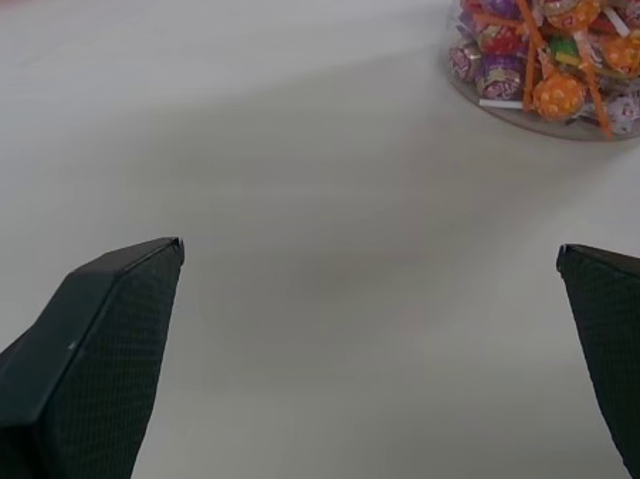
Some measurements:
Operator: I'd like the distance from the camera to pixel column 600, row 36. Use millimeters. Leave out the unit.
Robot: 243
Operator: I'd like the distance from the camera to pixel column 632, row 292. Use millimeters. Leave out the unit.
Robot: 76
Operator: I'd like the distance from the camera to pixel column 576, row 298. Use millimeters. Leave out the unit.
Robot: 97
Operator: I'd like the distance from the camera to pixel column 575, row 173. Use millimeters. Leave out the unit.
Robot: 254
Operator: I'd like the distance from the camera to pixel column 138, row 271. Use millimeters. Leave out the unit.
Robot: 80
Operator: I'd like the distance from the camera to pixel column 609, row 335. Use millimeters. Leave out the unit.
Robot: 84
